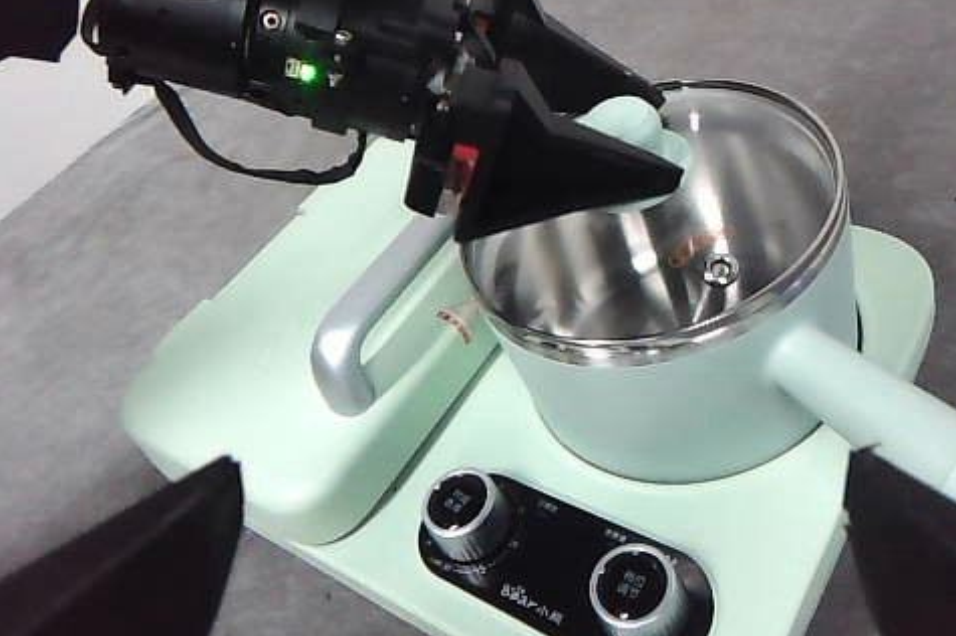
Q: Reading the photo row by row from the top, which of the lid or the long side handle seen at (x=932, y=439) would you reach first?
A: the lid
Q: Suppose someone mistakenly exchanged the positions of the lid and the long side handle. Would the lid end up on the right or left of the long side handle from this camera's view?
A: right
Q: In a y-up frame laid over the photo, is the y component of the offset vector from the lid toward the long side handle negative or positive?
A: negative
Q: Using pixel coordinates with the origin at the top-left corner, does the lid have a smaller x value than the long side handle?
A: yes
